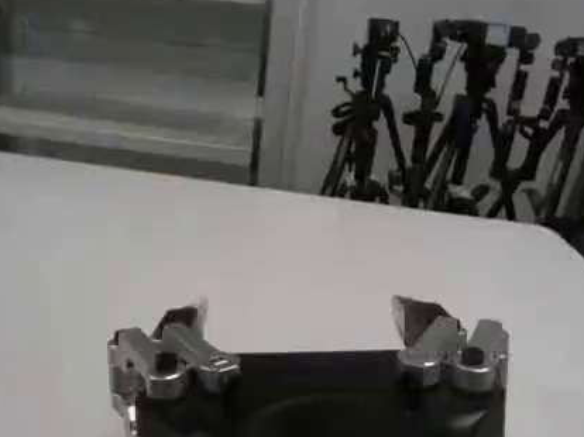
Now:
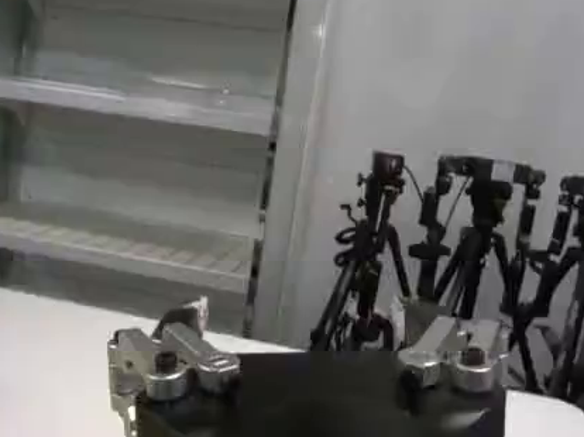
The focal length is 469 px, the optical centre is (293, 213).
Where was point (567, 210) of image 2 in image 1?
[559, 75]
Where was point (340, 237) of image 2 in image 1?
[337, 111]
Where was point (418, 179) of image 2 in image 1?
[412, 47]
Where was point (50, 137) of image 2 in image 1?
[34, 23]
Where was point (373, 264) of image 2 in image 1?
[368, 131]
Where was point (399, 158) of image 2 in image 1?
[394, 24]
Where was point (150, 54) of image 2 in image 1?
out of view
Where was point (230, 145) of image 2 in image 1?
[221, 23]
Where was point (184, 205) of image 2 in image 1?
[179, 88]
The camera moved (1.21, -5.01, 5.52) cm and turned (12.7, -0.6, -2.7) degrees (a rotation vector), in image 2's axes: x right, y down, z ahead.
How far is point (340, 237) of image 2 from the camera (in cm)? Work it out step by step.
Same point in image 1: (337, 111)
Lens distortion: small
Corrected for the turn = (337, 111) rotated by (-12.7, 0.6, 2.7) degrees = (343, 219)
Parallax in y = 219 − 237 = -18 px
Pixels from centre = 219 − 213 = 6 px
Depth = (focal length × move down − pixels from centre × move ahead) / parallax = (469 × (-5.01) − 6 × 5.52) / (-18) = (-2349.69 − 33.12) / (-18) = -2382.81 / (-18) = 132.4 cm
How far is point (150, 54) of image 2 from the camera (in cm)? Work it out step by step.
Same point in image 1: out of view, so can't triangulate
Depth ≈ 141.6 cm
